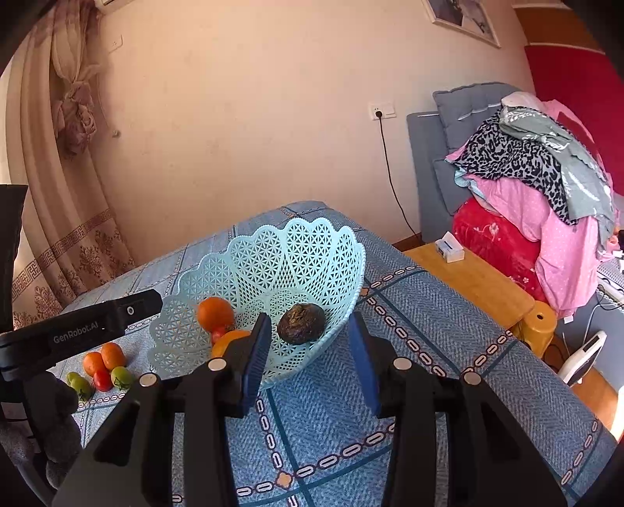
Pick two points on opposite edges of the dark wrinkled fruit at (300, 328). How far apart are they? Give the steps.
Physical size ≈ 3.2 cm
Endpoints: (299, 304), (302, 343)
Size in the image = √((302 - 299)² + (343 - 304)²) = 39 px
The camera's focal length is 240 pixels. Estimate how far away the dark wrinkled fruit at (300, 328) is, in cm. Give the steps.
Depth = focal length × physical size / size in the image = 240 × 3.2 / 39 = 19.7 cm
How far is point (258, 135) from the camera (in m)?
1.045
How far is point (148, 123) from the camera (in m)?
0.831
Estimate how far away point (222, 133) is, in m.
0.984
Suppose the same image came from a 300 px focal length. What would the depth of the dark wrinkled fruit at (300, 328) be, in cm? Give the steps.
Depth = focal length × physical size / size in the image = 300 × 3.2 / 39 = 24.6 cm
